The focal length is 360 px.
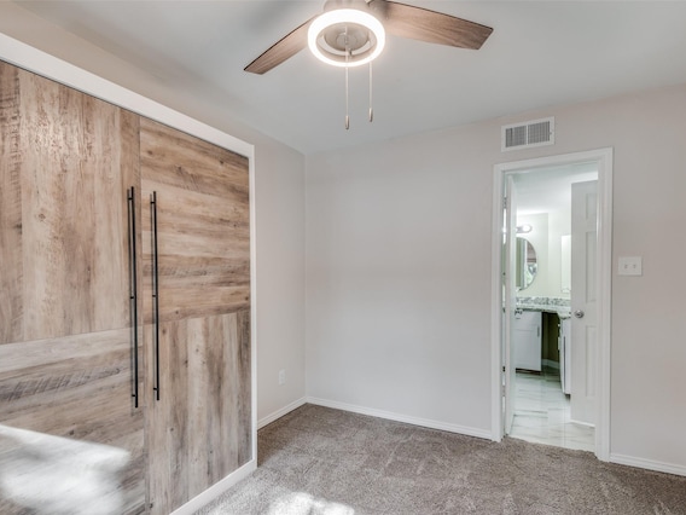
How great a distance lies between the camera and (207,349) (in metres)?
2.07

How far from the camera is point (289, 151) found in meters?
3.48

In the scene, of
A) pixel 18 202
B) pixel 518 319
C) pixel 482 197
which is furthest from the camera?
pixel 518 319

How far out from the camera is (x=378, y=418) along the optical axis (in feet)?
10.5

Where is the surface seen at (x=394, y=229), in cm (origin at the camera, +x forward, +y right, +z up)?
(323, 46, 25)

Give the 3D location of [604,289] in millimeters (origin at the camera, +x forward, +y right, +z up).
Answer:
(2402, 1777, -218)

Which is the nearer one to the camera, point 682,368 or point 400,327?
point 682,368

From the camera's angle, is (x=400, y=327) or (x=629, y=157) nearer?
(x=629, y=157)

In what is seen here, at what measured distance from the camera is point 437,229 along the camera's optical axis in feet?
9.92

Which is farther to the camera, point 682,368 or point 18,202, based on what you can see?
point 682,368

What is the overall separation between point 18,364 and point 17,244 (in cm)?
43

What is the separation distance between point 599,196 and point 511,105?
0.89 meters

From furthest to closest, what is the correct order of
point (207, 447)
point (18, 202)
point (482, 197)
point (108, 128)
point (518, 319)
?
point (518, 319) > point (482, 197) > point (207, 447) > point (108, 128) > point (18, 202)

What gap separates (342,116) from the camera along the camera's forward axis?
283 centimetres

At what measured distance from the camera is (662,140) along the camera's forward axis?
227cm

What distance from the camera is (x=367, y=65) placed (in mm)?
2090

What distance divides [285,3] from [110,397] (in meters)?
1.90

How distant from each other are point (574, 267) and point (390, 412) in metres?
2.05

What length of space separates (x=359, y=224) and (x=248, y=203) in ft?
4.28

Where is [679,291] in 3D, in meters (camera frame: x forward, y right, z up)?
(2.21, 2.12, -0.22)

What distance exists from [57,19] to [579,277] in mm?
3832

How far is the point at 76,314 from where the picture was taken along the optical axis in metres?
1.51

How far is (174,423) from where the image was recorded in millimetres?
1884
